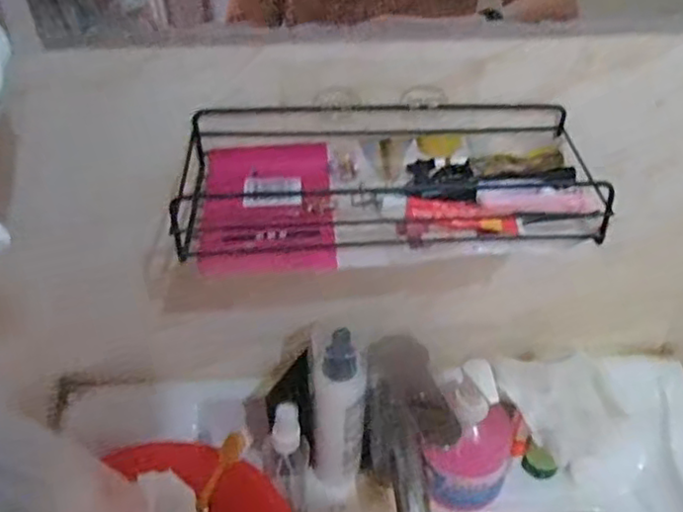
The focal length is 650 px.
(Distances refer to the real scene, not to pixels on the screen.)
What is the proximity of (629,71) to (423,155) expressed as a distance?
15.5 cm

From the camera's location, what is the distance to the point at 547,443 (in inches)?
22.48

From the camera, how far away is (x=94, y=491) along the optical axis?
16.67 inches

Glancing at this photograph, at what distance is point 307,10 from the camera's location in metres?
0.881

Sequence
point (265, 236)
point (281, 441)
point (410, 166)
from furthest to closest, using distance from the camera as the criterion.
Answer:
point (281, 441)
point (410, 166)
point (265, 236)

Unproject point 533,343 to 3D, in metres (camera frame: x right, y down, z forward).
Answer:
(0.190, 0.086, 0.637)

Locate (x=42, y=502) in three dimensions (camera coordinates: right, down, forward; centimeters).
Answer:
(-16.5, 13.6, 38.7)

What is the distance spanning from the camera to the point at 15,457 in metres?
0.381

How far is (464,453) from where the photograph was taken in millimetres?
586

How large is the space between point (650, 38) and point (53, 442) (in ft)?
1.489

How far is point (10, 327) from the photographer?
1.727 ft

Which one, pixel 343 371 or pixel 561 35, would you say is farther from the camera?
pixel 343 371

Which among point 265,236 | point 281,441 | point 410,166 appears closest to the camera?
point 265,236

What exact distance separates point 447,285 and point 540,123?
6.88 inches

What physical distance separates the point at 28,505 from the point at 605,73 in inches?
17.44

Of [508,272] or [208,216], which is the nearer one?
[208,216]

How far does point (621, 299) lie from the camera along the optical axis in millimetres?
619

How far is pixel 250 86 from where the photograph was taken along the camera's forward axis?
440mm

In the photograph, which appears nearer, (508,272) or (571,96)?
(571,96)

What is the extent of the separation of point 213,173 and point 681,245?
417 millimetres

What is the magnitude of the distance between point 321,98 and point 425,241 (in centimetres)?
12.4

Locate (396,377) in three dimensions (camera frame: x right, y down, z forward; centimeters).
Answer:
(4.6, 9.7, 53.1)

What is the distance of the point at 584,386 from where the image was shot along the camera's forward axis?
561mm
